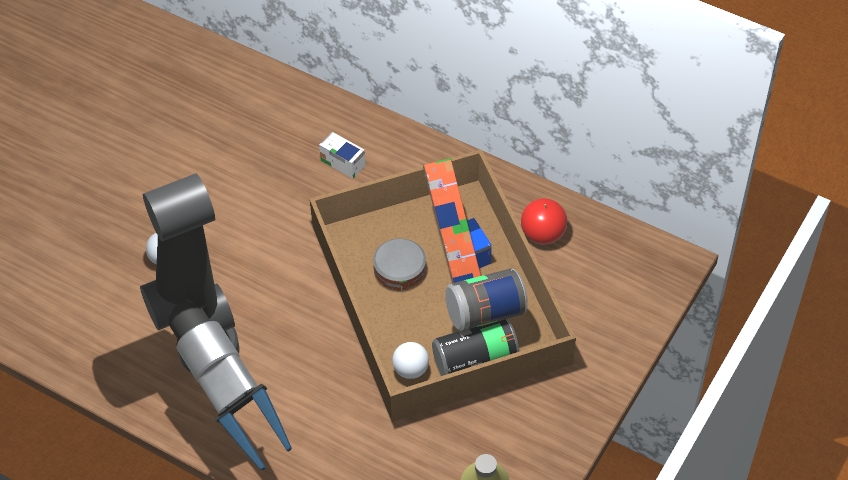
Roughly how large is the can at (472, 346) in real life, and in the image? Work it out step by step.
Real size ≈ 12.9 cm
Opposite edges: (434, 358), (514, 333)
Size in pixels = √((514 − 434)² + (358 − 333)²) = 84 px
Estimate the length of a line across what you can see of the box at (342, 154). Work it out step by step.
Real size ≈ 8.1 cm
Opposite edges: (321, 143), (363, 166)
Size in pixels = √((363 − 321)² + (166 − 143)²) = 48 px
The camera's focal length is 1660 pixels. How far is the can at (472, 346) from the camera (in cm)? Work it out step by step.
Depth = focal length × real size / size in pixels = 1660 × 12.9 / 84 = 254.9 cm
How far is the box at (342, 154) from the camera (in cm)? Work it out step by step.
Depth = focal length × real size / size in pixels = 1660 × 8.1 / 48 = 280.1 cm
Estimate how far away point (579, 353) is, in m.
2.60
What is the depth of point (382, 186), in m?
2.73
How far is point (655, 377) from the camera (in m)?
3.14
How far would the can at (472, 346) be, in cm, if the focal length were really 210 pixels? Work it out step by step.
Depth = focal length × real size / size in pixels = 210 × 12.9 / 84 = 32.2 cm
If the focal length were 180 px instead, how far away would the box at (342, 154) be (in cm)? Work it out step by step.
Depth = focal length × real size / size in pixels = 180 × 8.1 / 48 = 30.4 cm
